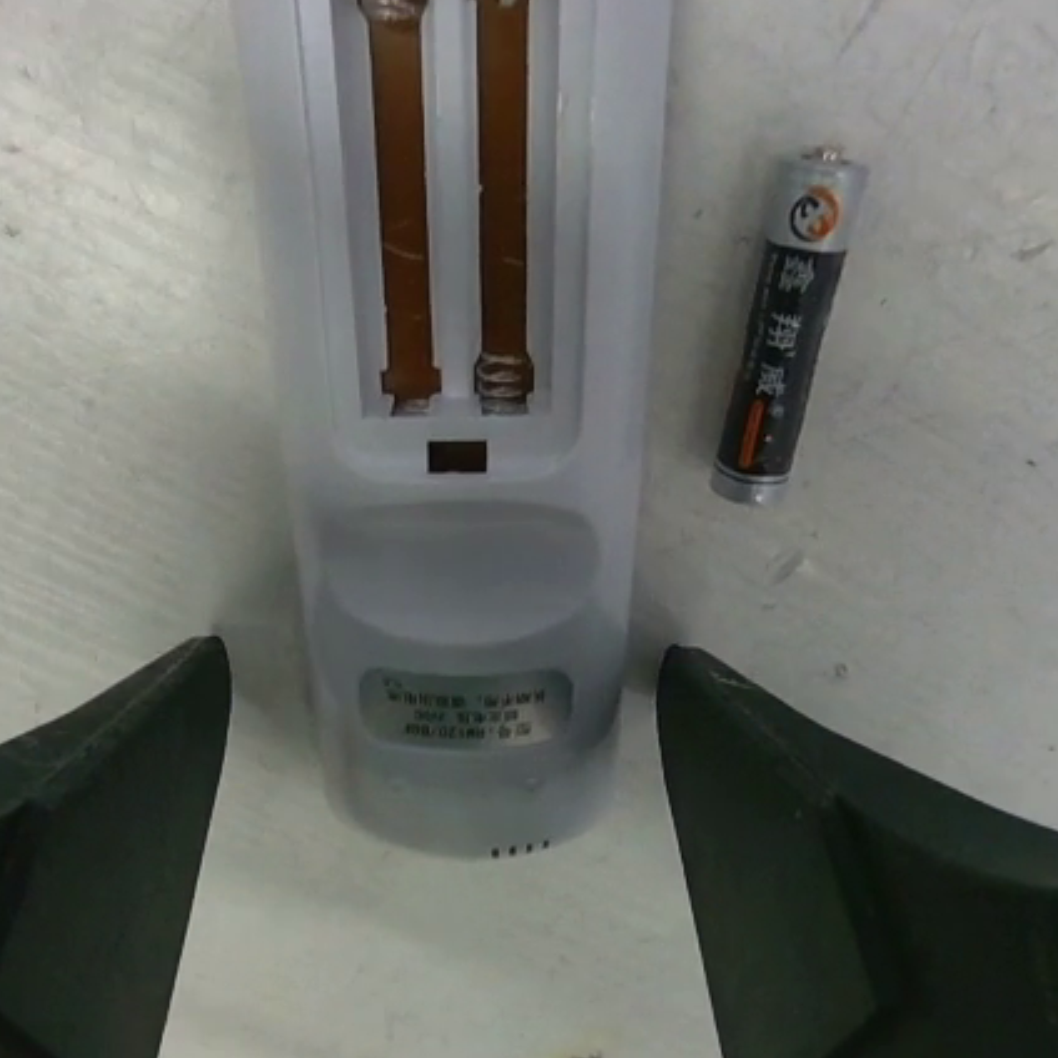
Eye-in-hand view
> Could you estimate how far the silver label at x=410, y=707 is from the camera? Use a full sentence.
The estimated depth of the silver label at x=410, y=707 from the camera is 12.8 cm.
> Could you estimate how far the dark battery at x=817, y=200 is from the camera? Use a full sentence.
The estimated depth of the dark battery at x=817, y=200 from the camera is 11.1 cm.
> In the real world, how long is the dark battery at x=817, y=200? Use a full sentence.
The estimated length of the dark battery at x=817, y=200 is 4.4 cm.
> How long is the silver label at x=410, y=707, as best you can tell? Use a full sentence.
Measured along its longest side, the silver label at x=410, y=707 is about 2.7 cm.
